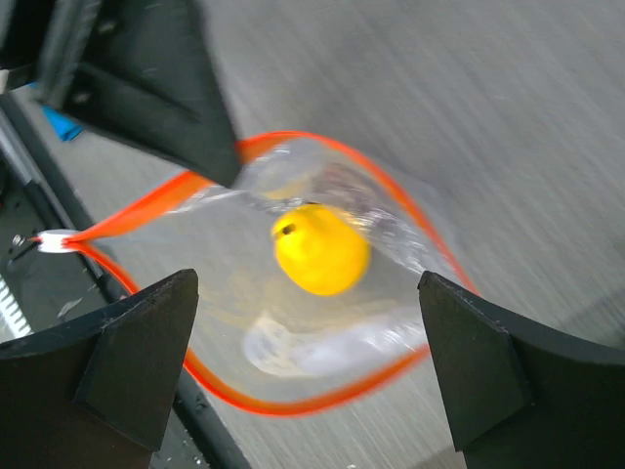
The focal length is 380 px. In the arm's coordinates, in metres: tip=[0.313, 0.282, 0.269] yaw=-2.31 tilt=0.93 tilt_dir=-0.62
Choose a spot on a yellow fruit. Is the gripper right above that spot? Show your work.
Yellow fruit: pixel (320, 249)
Spot straight below the gripper: (338, 267)
Error right in the image: about -0.011 m
Error up in the image: about 0.013 m
Image right, in the arm's axes = (cos(yaw), sin(yaw)) = (cos(-2.31), sin(-2.31)) = (-0.674, -0.739)
Image up, in the arm's axes = (-sin(yaw), cos(yaw)) = (0.739, -0.674)
Move = error right * image right + error up * image up = -0.011 * (-0.674, -0.739) + 0.013 * (0.739, -0.674) = (0.017, -0.001) m
Target = tip + move = (0.313, 0.282) + (0.017, -0.001) = (0.330, 0.281) m
Length of the move = sqrt(0.017^2 + (-0.001)^2) = 0.017 m
Lined up (within 0.02 m)? 0.017 < 0.02, so yes
